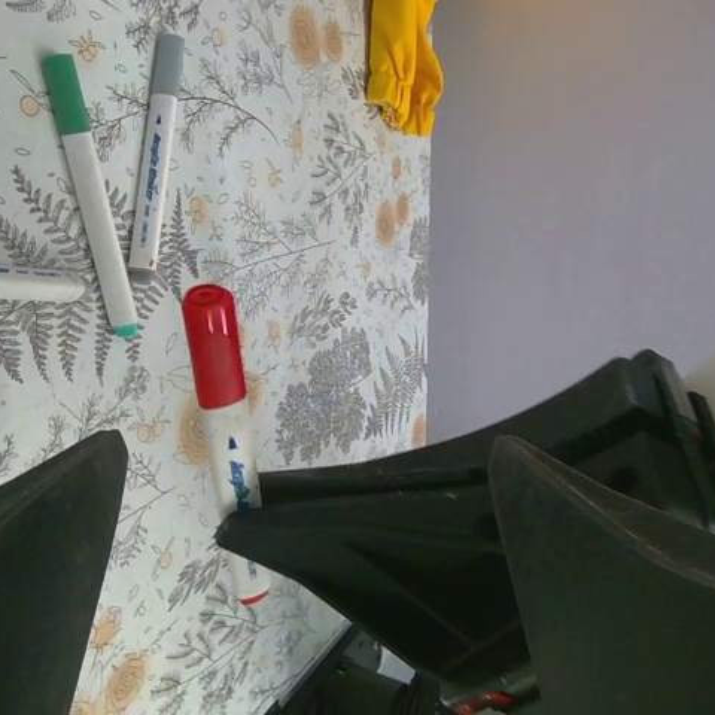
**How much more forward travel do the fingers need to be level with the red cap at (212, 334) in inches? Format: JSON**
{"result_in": 0.8}

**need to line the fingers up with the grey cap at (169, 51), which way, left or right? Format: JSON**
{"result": "left"}

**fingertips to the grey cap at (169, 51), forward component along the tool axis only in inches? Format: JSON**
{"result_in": 9.4}

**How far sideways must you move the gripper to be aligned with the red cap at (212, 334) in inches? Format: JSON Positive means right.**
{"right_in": -0.9}

